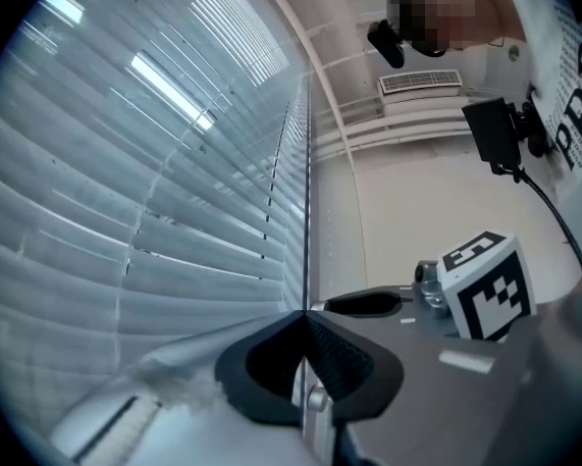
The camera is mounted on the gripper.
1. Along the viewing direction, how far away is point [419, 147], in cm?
154.0 cm
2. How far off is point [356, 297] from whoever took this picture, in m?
0.167 m
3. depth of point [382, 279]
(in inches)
51.1 in
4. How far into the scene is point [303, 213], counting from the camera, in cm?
19.7 cm
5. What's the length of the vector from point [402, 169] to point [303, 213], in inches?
82.3 in
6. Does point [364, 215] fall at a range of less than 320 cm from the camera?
Yes
